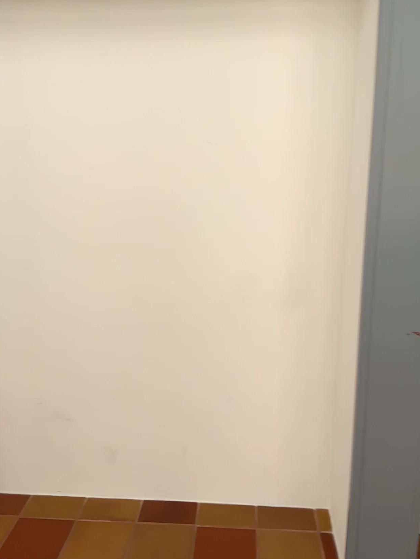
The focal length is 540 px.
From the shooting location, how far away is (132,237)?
2116 millimetres

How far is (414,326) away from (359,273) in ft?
0.80

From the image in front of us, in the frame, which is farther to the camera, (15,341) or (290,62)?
(15,341)

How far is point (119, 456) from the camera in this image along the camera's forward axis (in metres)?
2.35

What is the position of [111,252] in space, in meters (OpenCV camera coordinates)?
(-0.39, -0.11, 2.14)

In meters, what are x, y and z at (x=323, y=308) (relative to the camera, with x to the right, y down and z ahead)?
(0.45, 0.12, 2.13)

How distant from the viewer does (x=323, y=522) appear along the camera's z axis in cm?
219

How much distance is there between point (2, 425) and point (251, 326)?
1169 mm

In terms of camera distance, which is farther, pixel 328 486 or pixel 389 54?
pixel 328 486

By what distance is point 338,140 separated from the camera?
196cm

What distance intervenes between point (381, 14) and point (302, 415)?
1.52 m

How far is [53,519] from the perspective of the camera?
7.29ft

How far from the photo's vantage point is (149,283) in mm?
2156

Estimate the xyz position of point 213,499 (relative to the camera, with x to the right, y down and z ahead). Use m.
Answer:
(0.02, 0.96, 2.37)

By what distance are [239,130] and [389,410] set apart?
112 cm

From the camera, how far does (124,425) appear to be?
7.59 ft

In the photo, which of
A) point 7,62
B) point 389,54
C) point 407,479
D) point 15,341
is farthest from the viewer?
point 15,341

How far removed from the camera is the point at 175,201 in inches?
81.5

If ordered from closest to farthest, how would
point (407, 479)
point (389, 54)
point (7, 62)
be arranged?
point (389, 54), point (407, 479), point (7, 62)

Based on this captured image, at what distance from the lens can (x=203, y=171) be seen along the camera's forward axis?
2.04 m

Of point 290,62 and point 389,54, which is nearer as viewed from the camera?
point 389,54

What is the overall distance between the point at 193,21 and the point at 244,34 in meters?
0.19

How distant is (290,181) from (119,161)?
653 millimetres
